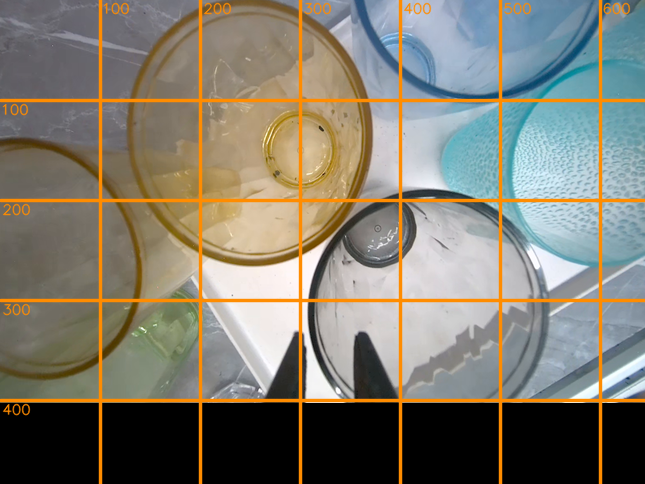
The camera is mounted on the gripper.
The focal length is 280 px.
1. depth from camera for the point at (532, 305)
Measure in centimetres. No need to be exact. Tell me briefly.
The point at (532, 305) sits about 10 cm away.
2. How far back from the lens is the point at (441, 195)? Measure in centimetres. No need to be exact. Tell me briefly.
It's roughly 9 cm from the lens.
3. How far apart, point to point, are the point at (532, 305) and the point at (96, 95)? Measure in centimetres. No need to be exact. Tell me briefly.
About 32 cm, straight-line.
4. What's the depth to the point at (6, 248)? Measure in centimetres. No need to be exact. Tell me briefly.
11 cm or so.
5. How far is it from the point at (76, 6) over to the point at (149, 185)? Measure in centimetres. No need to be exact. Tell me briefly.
Somewhere around 25 cm.
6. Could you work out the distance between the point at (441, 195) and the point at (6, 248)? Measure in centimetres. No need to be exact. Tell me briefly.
Estimated: 17 cm.
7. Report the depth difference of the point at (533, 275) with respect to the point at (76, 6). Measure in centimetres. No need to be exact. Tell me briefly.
Close to -14 cm.
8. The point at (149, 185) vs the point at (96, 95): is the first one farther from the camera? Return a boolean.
False
